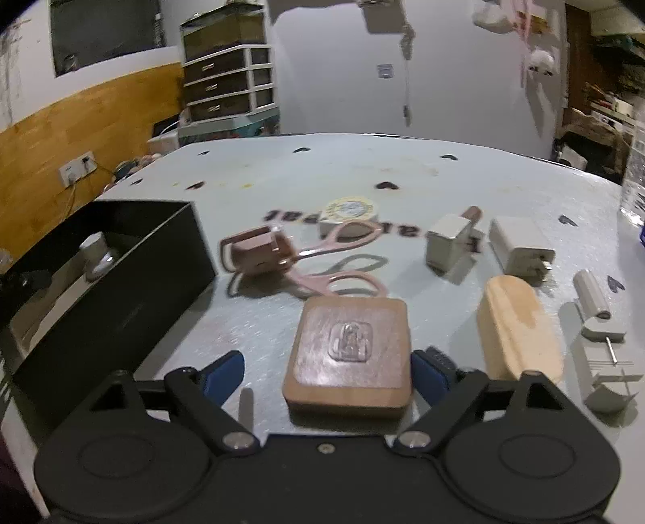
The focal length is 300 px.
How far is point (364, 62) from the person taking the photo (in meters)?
0.89

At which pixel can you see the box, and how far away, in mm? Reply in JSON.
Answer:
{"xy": [121, 290], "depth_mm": 147}

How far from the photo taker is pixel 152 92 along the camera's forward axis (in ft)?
3.29

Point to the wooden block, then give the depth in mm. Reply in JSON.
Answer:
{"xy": [351, 347], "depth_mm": 133}

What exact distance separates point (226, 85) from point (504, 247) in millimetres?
1115

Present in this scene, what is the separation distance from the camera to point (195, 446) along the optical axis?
0.163ft

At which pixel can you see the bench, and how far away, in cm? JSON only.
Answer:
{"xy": [258, 323], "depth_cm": 19.5}

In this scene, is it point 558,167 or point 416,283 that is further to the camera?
point 558,167

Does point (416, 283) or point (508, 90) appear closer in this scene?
point (416, 283)

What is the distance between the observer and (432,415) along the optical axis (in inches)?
2.55

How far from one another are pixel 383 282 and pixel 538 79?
1059mm

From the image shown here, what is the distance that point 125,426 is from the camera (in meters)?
0.05

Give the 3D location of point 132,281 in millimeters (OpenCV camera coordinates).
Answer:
(-120, 1, 155)

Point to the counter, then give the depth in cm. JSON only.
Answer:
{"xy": [403, 181], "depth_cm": 35.4}

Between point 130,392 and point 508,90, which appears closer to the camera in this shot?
point 130,392

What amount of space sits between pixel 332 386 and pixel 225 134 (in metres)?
1.09

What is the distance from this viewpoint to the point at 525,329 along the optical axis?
13.9cm

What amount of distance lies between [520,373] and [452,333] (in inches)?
2.24

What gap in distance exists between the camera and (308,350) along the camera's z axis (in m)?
0.13

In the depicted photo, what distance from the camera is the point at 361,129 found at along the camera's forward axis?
1065mm

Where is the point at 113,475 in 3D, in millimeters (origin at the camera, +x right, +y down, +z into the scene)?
(-41, 37, 36)
